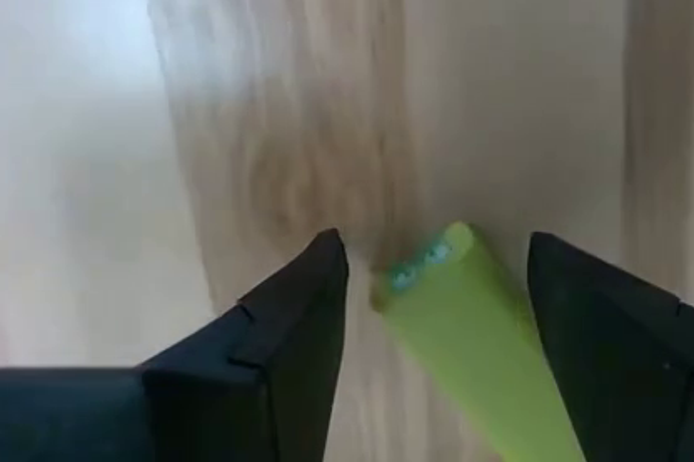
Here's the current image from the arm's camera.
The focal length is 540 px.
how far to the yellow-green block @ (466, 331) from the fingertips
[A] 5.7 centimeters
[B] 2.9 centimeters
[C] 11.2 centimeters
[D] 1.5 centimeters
D
